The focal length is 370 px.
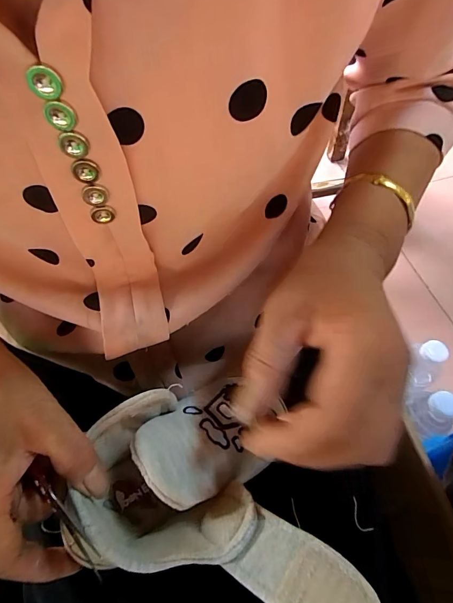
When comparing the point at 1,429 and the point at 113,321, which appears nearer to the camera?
the point at 1,429

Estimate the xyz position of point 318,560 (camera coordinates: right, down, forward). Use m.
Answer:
(0.043, 0.121, 0.179)

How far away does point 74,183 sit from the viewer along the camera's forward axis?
16.8 centimetres

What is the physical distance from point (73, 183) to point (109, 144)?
0.027 metres

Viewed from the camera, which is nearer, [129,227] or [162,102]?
[162,102]

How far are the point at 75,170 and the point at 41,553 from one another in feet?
0.643

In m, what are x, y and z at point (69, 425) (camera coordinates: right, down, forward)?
(-0.084, 0.066, 0.197)

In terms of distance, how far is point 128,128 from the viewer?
15.7 cm

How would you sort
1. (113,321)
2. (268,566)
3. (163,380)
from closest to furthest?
(268,566)
(113,321)
(163,380)

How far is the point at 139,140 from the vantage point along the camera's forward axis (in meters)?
0.162

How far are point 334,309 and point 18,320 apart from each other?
0.762ft

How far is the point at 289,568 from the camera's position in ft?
0.586

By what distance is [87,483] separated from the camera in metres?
0.194

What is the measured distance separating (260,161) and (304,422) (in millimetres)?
127

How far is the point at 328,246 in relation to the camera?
0.701 feet

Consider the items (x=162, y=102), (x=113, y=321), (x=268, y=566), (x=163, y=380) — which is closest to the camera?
(x=162, y=102)

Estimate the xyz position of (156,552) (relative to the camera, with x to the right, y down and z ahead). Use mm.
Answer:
(-36, 129, 192)

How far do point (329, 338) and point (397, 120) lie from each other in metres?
0.170

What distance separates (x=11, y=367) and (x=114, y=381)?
0.105 metres

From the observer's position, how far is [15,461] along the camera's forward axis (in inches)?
7.32

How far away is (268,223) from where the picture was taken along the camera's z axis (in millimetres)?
248

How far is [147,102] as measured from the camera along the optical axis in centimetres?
15.1

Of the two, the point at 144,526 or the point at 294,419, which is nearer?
the point at 294,419
